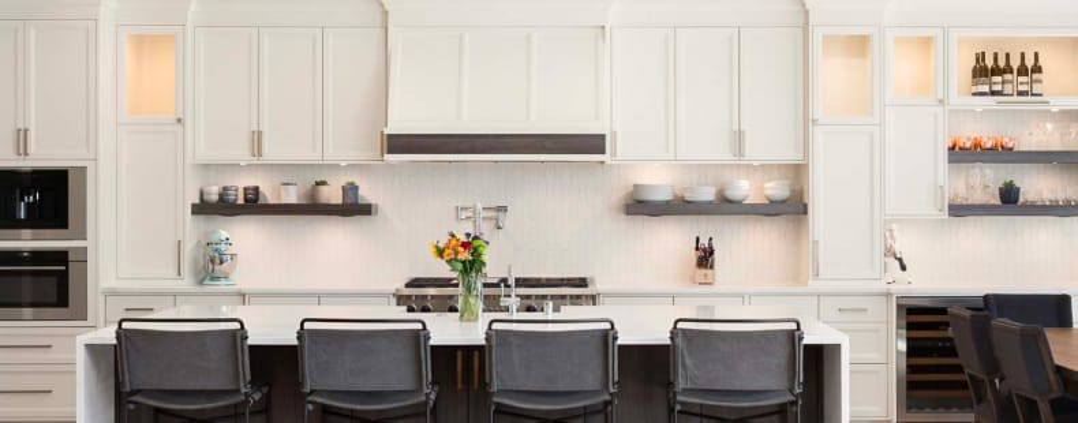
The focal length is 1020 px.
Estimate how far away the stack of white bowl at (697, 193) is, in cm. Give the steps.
Opposite edges: (682, 193), (717, 193)
Real size ≈ 23.4 cm
Apparent size = 717 - 682 = 35 px
Depth = focal length * real size / apparent size = 1020 * 23.4 / 35 = 681.9 cm
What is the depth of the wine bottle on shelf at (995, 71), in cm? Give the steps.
Opposite edges: (995, 51), (996, 95)
Real size ≈ 28.6 cm
Apparent size = sqrt((996 - 995)^2 + (95 - 51)^2) = 44 px
Depth = focal length * real size / apparent size = 1020 * 28.6 / 44 = 663.0 cm
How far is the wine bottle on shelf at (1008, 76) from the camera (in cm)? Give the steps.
Opposite edges: (1008, 51), (1009, 96)
Real size ≈ 28.6 cm
Apparent size = sqrt((1009 - 1008)^2 + (96 - 51)^2) = 45 px
Depth = focal length * real size / apparent size = 1020 * 28.6 / 45 = 648.3 cm
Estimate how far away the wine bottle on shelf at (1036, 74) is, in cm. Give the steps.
Opposite edges: (1035, 51), (1037, 96)
Real size ≈ 29.0 cm
Apparent size = sqrt((1037 - 1035)^2 + (96 - 51)^2) = 45 px
Depth = focal length * real size / apparent size = 1020 * 29.0 / 45 = 657.3 cm
